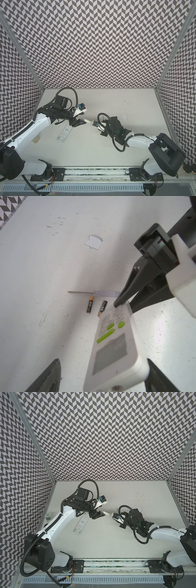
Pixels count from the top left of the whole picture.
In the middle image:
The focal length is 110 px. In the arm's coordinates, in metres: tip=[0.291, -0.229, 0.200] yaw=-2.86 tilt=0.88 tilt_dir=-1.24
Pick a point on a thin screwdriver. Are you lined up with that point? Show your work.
Thin screwdriver: pixel (93, 292)
Going straight down, the gripper lands at: (99, 365)
Gap right in the image ≈ -0.021 m
Gap up in the image ≈ 0.147 m
Image right, in the arm's axes = (cos(yaw), sin(yaw)) = (cos(-2.86), sin(-2.86)) = (-0.961, -0.278)
Image up, in the arm's axes = (-sin(yaw), cos(yaw)) = (0.278, -0.961)
Move = gap right · image right + gap up · image up = -0.021 · (-0.961, -0.278) + 0.147 · (0.278, -0.961) = (0.061, -0.135) m
New position = tip + move = (0.291, -0.229) + (0.061, -0.135) = (0.352, -0.364) m
Distance to move = √(0.061² + (-0.135)²) = 0.148 m
Lined up (within 0.02 m)? 0.148 ≥ 0.02, so no
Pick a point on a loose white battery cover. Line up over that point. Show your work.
Loose white battery cover: pixel (94, 242)
Going straight down, the gripper lands at: (99, 365)
Gap right in the image ≈ -0.021 m
Gap up in the image ≈ 0.325 m
Image right, in the arm's axes = (cos(yaw), sin(yaw)) = (cos(-2.86), sin(-2.86)) = (-0.961, -0.278)
Image up, in the arm's axes = (-sin(yaw), cos(yaw)) = (0.278, -0.961)
Move = gap right · image right + gap up · image up = -0.021 · (-0.961, -0.278) + 0.325 · (0.278, -0.961) = (0.111, -0.306) m
New position = tip + move = (0.291, -0.229) + (0.111, -0.306) = (0.402, -0.535) m
Distance to move = √(0.111² + (-0.306)²) = 0.326 m
Lined up before the move (within 0.02 m)? 0.326 ≥ 0.02, so no
